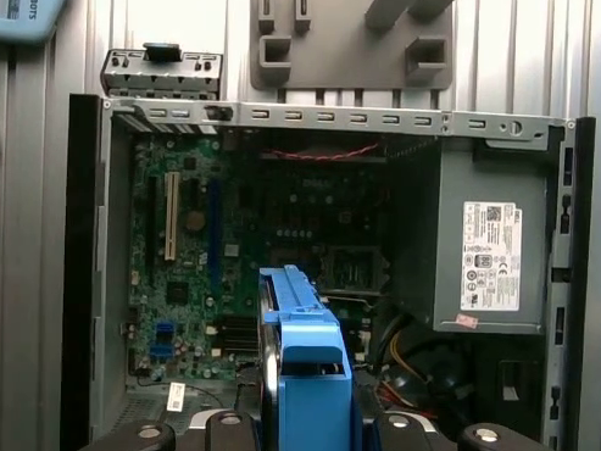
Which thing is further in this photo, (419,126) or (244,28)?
(244,28)

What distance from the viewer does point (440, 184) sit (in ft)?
1.146

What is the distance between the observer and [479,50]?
1.672 ft

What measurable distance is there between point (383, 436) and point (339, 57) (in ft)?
1.445

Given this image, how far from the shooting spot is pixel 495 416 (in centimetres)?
45.3

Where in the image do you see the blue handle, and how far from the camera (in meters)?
(310, 383), 0.137 meters

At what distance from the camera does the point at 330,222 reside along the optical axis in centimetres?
48.4

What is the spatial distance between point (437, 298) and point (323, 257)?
15.0 centimetres

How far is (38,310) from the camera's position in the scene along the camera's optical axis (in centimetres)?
47.8

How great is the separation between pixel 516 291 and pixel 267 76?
0.290m

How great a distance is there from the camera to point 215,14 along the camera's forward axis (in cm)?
48.3

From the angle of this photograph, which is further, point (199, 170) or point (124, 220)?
point (199, 170)

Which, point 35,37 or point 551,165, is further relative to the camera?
point 35,37

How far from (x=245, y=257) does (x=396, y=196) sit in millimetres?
157

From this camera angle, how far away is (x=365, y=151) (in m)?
0.342

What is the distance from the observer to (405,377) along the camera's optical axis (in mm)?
503

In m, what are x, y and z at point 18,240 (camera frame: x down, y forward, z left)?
(0.016, 0.473, 0.289)

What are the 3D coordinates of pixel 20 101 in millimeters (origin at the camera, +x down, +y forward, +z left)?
(-127, 467, 287)
